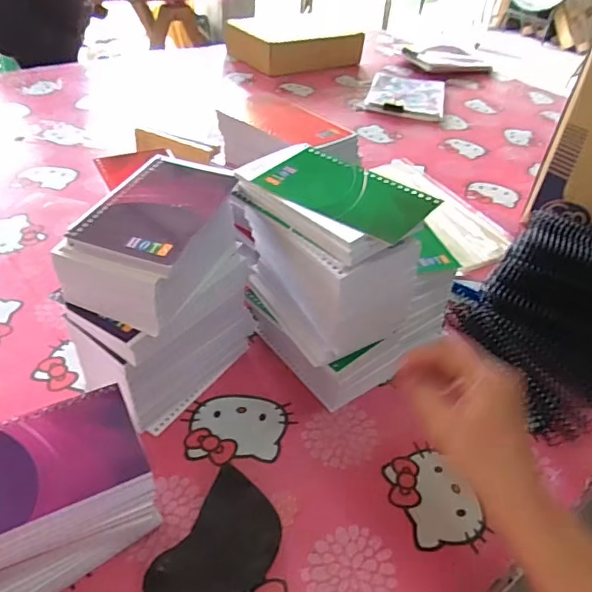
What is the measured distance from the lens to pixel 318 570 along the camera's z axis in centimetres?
37.0

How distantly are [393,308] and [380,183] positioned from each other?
105 millimetres

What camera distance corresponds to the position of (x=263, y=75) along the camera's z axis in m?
1.146

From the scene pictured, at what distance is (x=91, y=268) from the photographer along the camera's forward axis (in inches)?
14.17

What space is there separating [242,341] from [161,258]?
0.586 feet

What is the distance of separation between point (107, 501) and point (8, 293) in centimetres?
33.0

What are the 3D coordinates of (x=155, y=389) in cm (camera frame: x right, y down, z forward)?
(-11.7, 7.8, 43.0)

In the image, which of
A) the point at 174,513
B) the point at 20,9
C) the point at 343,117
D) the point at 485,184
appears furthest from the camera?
the point at 20,9

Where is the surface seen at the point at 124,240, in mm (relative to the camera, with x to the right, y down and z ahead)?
(-119, -39, 359)

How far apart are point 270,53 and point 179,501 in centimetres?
100.3

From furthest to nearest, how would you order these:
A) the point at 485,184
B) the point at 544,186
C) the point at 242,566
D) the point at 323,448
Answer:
the point at 485,184 → the point at 544,186 → the point at 323,448 → the point at 242,566

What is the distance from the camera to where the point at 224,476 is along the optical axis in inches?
15.53

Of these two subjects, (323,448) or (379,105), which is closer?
(323,448)

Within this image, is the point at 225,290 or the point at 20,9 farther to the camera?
the point at 20,9

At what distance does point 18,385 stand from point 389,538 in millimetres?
348

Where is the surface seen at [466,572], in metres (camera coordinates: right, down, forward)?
(0.124, 0.202, 0.376)

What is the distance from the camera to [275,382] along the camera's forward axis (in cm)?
49.3

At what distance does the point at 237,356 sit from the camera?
51.2 cm

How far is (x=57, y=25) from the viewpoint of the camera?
164.5 cm

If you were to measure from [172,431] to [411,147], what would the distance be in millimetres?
679

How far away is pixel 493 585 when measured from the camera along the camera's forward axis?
0.375 m

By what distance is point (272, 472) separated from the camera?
0.423 meters

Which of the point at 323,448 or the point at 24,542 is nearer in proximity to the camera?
the point at 24,542
